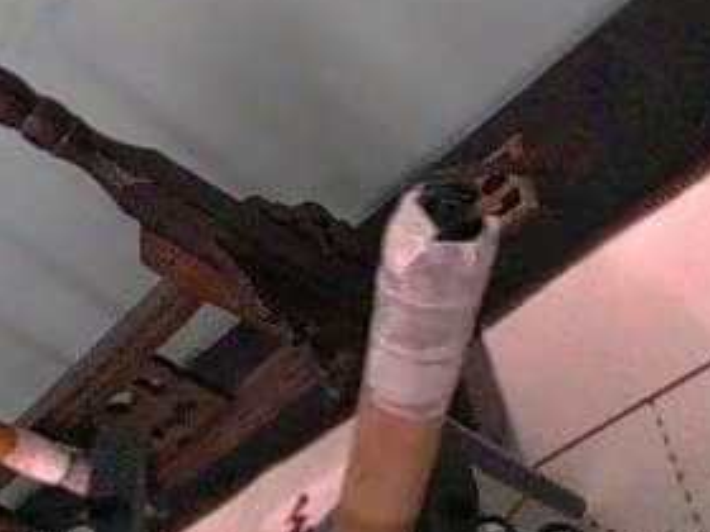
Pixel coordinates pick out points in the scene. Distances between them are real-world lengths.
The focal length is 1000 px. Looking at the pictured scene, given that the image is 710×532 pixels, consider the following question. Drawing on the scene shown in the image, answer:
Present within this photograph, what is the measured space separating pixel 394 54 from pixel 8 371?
0.252m

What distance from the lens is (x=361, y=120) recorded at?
1.287 ft

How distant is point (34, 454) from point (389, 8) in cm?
19.4

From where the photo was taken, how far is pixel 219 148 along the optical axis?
0.395 metres

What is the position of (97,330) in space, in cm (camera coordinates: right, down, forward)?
(-12.2, 3.1, 46.9)

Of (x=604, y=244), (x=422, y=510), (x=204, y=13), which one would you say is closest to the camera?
(x=422, y=510)

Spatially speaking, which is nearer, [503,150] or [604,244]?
[604,244]

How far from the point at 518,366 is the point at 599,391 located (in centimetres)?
3.2

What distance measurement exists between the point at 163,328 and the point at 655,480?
13.5 cm

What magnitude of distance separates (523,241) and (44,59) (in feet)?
0.604

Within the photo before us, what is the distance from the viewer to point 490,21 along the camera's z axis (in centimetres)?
36.5

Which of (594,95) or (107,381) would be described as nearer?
(107,381)

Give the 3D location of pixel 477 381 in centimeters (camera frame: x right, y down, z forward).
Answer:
(3.8, 3.5, 32.8)

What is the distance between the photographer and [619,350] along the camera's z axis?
0.959 ft

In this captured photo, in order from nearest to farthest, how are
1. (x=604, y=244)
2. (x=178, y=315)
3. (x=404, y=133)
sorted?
(x=178, y=315), (x=604, y=244), (x=404, y=133)

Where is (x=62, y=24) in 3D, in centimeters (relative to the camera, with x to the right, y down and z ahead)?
(-10.6, -8.7, 34.6)

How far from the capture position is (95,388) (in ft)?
0.991

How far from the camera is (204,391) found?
31.2 cm

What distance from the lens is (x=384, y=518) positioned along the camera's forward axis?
0.152m

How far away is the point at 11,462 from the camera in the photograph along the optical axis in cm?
30.0

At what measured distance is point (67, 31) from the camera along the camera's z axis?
0.349 metres

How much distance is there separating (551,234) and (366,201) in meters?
0.107

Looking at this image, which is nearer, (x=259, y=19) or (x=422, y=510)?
(x=422, y=510)
